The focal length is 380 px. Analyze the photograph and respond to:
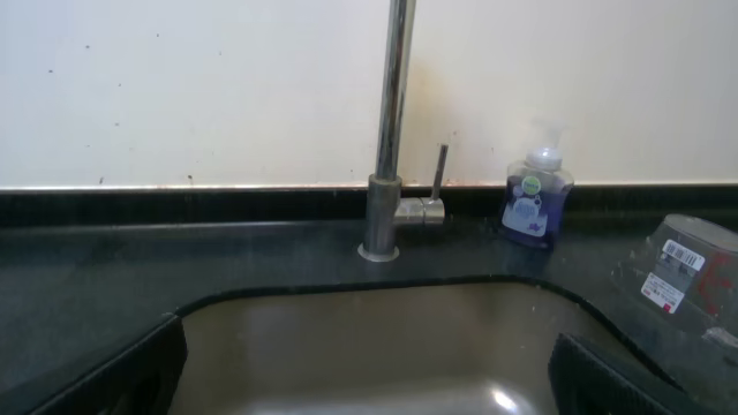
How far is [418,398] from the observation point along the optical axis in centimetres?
42.1

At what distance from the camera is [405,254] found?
1.488 feet

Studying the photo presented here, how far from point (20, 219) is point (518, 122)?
642 mm

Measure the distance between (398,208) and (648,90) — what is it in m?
0.437

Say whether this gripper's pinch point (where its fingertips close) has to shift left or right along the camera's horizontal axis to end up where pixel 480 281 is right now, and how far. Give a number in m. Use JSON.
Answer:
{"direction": "right", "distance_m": 0.125}

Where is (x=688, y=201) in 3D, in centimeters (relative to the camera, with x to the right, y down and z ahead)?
(53.4, -1.7, 62.3)

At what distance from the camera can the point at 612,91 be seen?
1.777ft

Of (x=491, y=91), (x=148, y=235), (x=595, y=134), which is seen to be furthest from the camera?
(x=595, y=134)

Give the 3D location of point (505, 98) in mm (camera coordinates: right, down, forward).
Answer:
(188, -154, 514)

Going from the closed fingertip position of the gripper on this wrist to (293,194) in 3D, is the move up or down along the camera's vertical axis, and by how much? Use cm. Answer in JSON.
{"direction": "up", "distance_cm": 5.3}

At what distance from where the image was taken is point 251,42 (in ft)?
1.384

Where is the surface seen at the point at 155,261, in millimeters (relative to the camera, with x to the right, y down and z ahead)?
(-231, 54, 408)

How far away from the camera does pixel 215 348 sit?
360 mm

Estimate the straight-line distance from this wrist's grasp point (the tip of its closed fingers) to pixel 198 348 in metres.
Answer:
0.310

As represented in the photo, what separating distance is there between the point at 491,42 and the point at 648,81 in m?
0.261

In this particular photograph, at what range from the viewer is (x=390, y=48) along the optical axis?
0.367m

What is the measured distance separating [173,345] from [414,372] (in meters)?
0.381

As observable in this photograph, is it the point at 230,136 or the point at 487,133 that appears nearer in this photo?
the point at 230,136

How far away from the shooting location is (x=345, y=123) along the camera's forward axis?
1.583 ft

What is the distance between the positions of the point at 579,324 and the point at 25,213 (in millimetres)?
631

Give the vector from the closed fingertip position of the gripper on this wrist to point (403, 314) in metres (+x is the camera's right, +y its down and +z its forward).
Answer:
(0.038, 0.081, 0.308)

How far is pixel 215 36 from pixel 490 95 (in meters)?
0.349

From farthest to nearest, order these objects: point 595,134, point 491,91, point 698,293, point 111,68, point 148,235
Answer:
point 595,134
point 491,91
point 148,235
point 111,68
point 698,293

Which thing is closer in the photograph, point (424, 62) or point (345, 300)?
point (345, 300)

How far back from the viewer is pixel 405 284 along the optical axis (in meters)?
0.406

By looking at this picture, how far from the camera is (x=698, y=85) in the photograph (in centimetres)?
56.5

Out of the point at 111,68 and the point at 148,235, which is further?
the point at 148,235
